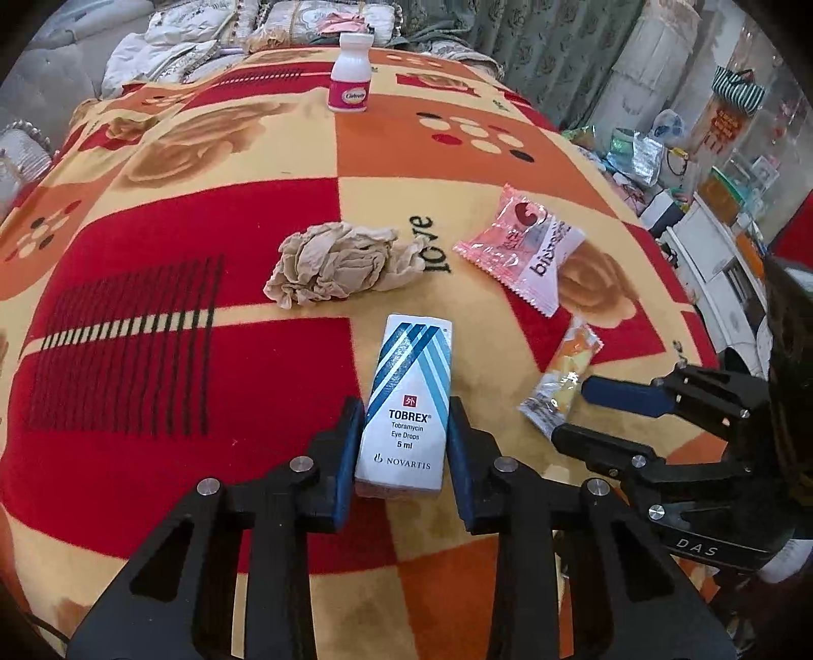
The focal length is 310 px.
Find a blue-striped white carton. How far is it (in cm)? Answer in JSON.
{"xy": [402, 450], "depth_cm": 9.5}
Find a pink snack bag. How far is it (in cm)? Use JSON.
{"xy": [523, 248], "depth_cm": 18.6}
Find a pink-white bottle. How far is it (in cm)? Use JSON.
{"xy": [351, 74], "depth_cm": 26.3}
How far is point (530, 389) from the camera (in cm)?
16.2
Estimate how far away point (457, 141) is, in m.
0.298
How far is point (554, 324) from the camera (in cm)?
18.9
